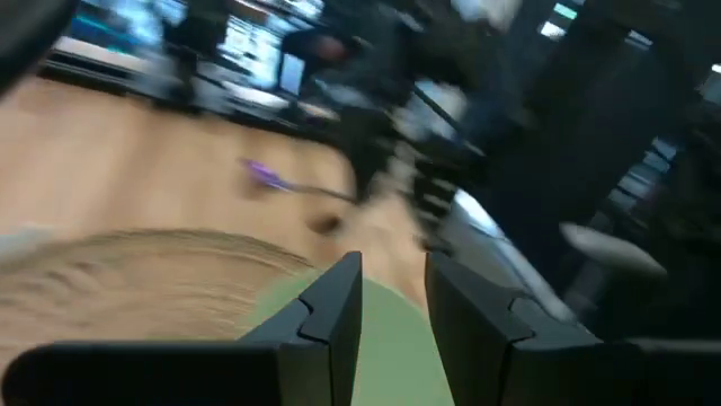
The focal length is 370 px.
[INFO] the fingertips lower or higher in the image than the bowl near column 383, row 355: higher
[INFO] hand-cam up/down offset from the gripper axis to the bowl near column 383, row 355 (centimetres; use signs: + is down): 15.4
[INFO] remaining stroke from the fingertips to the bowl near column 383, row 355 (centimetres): 13.4
